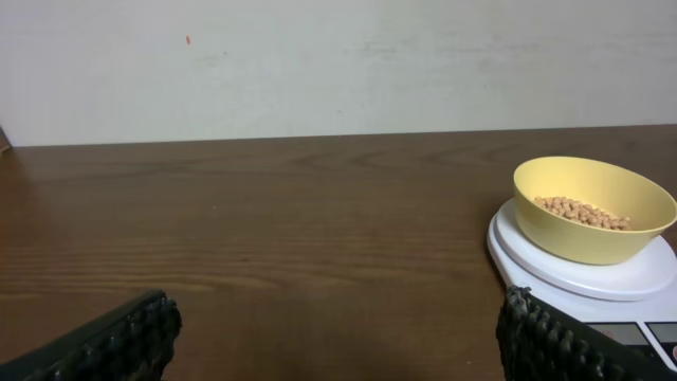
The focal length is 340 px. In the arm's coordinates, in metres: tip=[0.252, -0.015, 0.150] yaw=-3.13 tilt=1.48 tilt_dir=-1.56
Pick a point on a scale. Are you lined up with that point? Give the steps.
Scale: at (619, 296)
Spot straight below the gripper: below the image
Offset right in the image ≈ 0.213 m
Offset up in the image ≈ 0.120 m
Image right, in the arm's axes = (cos(yaw), sin(yaw)) = (cos(-3.13), sin(-3.13)) = (-1.000, -0.012)
Image up, in the arm's axes = (-sin(yaw), cos(yaw)) = (0.012, -1.000)
Move = offset right * image right + offset up * image up = 0.213 * (-1.000, -0.012) + 0.120 * (0.012, -1.000) = (-0.212, -0.123) m
Target = tip + move = (0.252, -0.015) + (-0.212, -0.123) = (0.040, -0.138) m
Length of the move = sqrt((-0.212)^2 + (-0.123)^2) = 0.245 m
Lined up (within 0.02 m)? 0.245 >= 0.02, so no
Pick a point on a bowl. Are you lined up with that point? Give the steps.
Bowl: at (590, 181)
Spot straight below the gripper: below the image
Offset right in the image ≈ 0.242 m
Offset up in the image ≈ 0.225 m
Image right, in the arm's axes = (cos(yaw), sin(yaw)) = (cos(-3.13), sin(-3.13)) = (-1.000, -0.012)
Image up, in the arm's axes = (-sin(yaw), cos(yaw)) = (0.012, -1.000)
Move = offset right * image right + offset up * image up = 0.242 * (-1.000, -0.012) + 0.225 * (0.012, -1.000) = (-0.239, -0.228) m
Target = tip + move = (0.252, -0.015) + (-0.239, -0.228) = (0.013, -0.243) m
Length of the move = sqrt((-0.239)^2 + (-0.228)^2) = 0.330 m
Lined up (within 0.02 m)? 0.330 >= 0.02, so no
